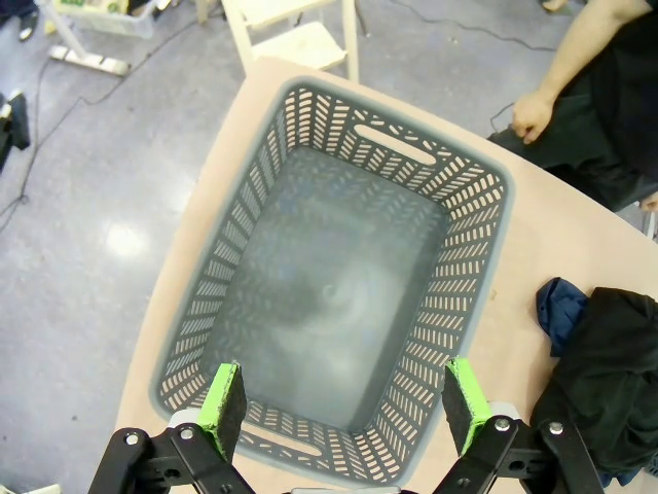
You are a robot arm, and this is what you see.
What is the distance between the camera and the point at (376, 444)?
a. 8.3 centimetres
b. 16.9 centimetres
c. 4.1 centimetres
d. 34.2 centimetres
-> d
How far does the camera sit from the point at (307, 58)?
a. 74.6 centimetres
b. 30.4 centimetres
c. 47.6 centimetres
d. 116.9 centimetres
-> d
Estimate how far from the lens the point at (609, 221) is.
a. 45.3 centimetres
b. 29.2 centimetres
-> a
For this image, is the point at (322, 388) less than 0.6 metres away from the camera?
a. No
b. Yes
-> b
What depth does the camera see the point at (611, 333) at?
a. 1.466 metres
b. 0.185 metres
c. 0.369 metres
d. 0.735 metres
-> c
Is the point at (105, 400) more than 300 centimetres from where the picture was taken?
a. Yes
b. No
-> b
